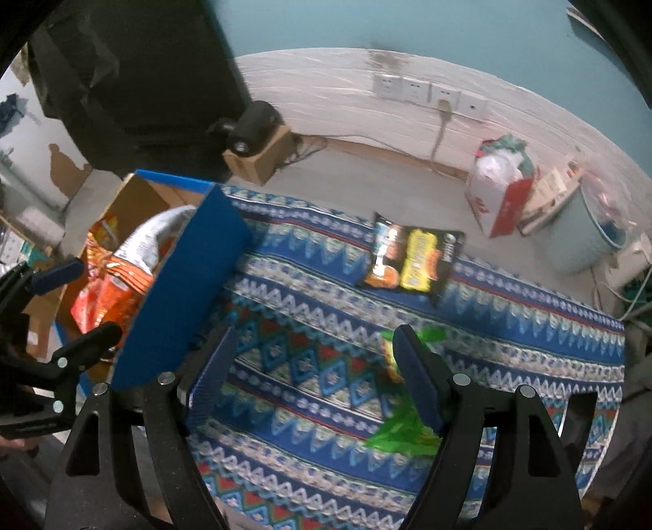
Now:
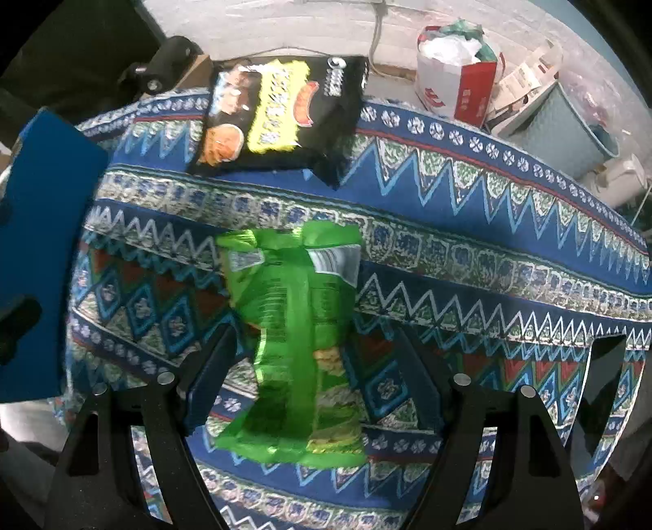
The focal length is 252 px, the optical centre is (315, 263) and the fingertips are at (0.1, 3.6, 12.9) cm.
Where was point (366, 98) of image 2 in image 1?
[458, 256]
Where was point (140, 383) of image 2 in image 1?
[290, 414]
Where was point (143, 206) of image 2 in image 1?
[311, 296]
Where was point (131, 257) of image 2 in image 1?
[299, 330]
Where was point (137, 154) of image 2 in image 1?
[301, 254]
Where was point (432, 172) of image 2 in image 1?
[484, 302]
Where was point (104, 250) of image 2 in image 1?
[274, 320]
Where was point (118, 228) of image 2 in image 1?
[288, 307]
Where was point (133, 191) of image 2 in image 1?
[302, 283]
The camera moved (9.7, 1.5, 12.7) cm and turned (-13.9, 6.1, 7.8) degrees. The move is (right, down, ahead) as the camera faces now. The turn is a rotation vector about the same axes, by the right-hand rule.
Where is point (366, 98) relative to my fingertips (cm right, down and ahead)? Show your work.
Match in image 1: (458, 256)
Lens distortion: too large to triangulate
Depth ≈ 13.7 cm
Right of the camera ≈ 3.3 cm
Down from the camera ≈ -10.8 cm
From the fingertips = (right, down, depth) − fingertips = (3.3, -10.8, 13.7) − (0.1, 3.6, 12.9) = (3.2, -14.4, 0.8) cm
Would closing now pinch that exact spot? no
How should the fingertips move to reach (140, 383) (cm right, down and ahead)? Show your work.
Match in image 1: (290, 414)
Lens distortion: too large to triangulate
Depth ≈ 14.1 cm
Right of the camera ≈ -13.3 cm
Down from the camera ≈ 9.1 cm
From the fingertips = (right, down, depth) − fingertips = (-13.3, 9.1, 14.1) − (0.1, 3.6, 12.9) = (-13.4, 5.5, 1.2) cm
Would closing now pinch that exact spot? no
